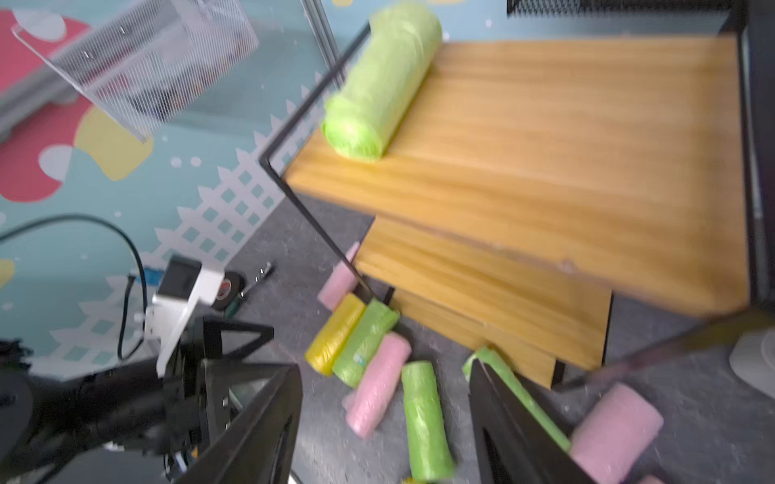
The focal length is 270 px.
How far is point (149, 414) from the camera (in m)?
0.234
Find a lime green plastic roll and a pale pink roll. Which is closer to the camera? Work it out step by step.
Lime green plastic roll: at (378, 321), depth ≈ 46.8 cm
Pale pink roll: at (617, 430), depth ≈ 32.8 cm
Depths: 32.8 < 46.8
Closer to the camera: pale pink roll
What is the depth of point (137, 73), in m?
0.377
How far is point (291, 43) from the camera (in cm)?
67.7
